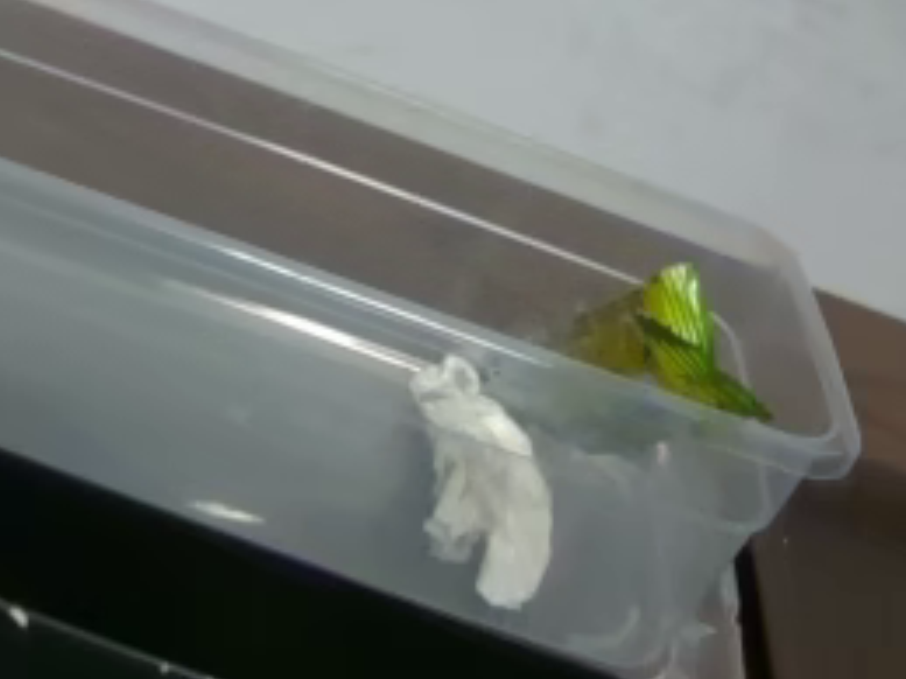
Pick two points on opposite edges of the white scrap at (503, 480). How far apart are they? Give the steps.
True size ≈ 2.6 cm
Edge pixels: (438, 487), (539, 477)
Size in the image = √((539 − 438)² + (487 − 477)²) = 101 px
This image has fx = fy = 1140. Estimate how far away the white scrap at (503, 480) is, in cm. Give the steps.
Depth = focal length × true size / size in the image = 1140 × 2.6 / 101 = 29.3 cm
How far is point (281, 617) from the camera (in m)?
0.28
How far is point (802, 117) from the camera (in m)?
0.57
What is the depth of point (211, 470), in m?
0.30
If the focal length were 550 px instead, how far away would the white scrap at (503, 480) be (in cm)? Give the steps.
Depth = focal length × true size / size in the image = 550 × 2.6 / 101 = 14.2 cm
